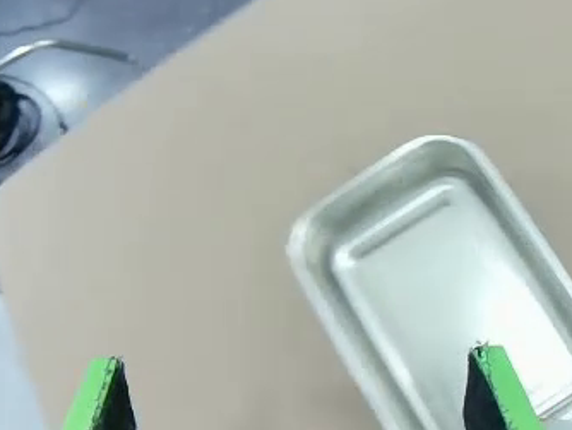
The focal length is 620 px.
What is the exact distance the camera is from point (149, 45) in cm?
163.9

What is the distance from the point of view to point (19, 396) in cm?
126.7

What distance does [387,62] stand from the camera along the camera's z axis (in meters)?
0.432

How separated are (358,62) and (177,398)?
0.908 ft

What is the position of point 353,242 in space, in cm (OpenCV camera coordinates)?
(4.5, 1.8, 41.2)

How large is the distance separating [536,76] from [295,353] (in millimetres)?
250

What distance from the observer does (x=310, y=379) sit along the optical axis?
1.324ft

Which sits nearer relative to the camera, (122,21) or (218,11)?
(218,11)

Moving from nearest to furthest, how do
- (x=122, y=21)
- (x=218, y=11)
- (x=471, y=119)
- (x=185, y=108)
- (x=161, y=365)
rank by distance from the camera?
(x=471, y=119) → (x=161, y=365) → (x=185, y=108) → (x=218, y=11) → (x=122, y=21)

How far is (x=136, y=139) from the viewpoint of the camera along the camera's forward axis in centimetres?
49.5

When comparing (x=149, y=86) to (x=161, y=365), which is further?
(x=149, y=86)

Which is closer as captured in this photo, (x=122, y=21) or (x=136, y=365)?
(x=136, y=365)

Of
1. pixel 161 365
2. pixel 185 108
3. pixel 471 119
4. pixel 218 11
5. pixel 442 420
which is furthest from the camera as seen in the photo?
pixel 218 11

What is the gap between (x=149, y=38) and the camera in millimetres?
1643

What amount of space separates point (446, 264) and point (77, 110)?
59.30 inches

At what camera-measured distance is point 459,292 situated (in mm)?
380

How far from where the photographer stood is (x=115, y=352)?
0.460m

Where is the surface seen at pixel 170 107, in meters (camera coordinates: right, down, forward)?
(-0.094, -0.086, 0.490)

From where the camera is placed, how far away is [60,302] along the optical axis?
1.599ft

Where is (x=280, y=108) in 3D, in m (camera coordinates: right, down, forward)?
(-0.005, -0.078, 0.455)

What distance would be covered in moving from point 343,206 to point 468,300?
99 millimetres

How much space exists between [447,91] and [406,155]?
7.7cm

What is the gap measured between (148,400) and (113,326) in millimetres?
64
